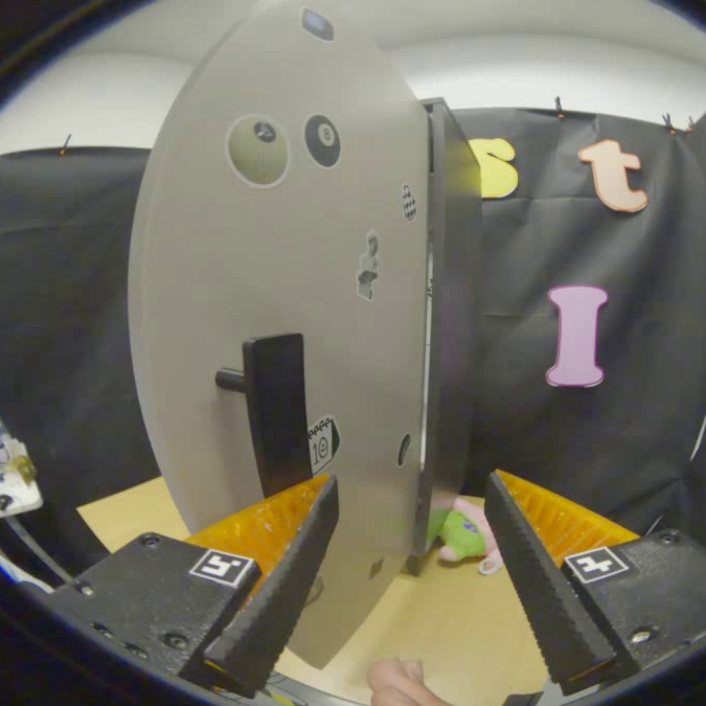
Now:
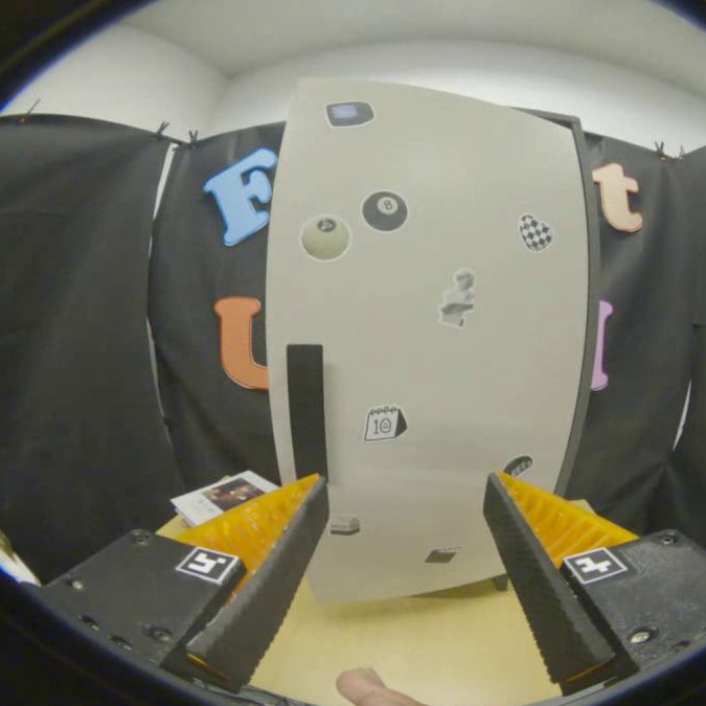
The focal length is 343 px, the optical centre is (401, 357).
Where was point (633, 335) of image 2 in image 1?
[638, 328]
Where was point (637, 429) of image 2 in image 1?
[649, 438]
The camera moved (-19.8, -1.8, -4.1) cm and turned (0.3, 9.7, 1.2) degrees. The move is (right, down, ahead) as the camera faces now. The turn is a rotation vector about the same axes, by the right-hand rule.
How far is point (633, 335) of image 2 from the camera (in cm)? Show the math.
In image 1: (638, 328)
Lens distortion: too large to triangulate
Depth ~ 84.5 cm
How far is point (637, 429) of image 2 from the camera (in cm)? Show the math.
In image 1: (649, 438)
Lens distortion: too large to triangulate
Depth ~ 87.4 cm
